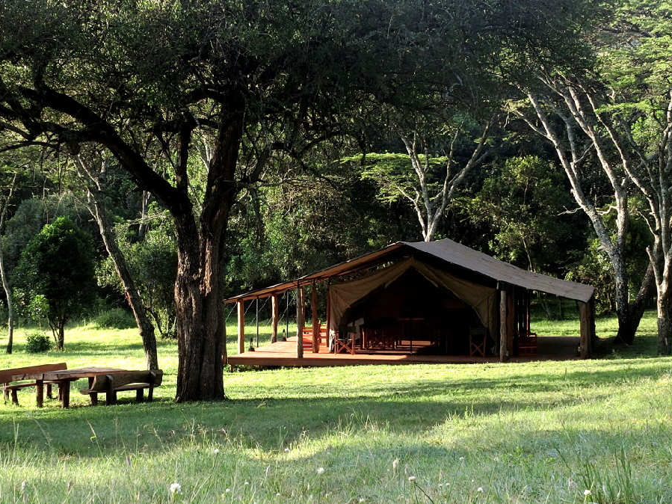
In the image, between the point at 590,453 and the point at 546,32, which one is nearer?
the point at 590,453

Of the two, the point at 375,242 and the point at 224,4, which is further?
the point at 375,242

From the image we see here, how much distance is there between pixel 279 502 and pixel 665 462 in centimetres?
216

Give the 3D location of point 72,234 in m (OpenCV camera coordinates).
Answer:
(-9.54, -0.64, 27.99)

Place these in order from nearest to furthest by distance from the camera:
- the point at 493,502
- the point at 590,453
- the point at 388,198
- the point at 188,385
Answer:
1. the point at 493,502
2. the point at 590,453
3. the point at 188,385
4. the point at 388,198

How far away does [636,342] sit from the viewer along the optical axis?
23.6 metres

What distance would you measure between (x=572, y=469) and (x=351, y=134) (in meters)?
9.00

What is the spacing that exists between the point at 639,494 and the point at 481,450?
6.54 ft

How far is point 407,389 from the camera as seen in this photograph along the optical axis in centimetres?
1350

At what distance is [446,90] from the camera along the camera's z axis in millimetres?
11874

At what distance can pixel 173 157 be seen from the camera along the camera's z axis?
18.3 m

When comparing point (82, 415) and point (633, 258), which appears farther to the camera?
point (633, 258)

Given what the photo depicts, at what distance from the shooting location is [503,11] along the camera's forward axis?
11.1 m

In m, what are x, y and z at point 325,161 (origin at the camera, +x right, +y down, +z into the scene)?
(-0.30, -2.57, 22.49)

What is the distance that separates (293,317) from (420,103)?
93.8 feet

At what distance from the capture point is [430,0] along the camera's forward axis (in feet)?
34.8

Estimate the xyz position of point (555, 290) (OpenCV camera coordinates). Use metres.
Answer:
(5.47, 0.96, 20.03)

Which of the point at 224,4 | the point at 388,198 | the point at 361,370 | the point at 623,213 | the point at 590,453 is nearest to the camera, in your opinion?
the point at 590,453

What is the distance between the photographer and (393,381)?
15059 mm

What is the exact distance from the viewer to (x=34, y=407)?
12571 millimetres

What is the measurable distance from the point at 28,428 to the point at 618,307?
18115mm

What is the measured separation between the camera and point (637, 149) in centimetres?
2157

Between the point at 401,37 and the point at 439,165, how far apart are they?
22932 millimetres
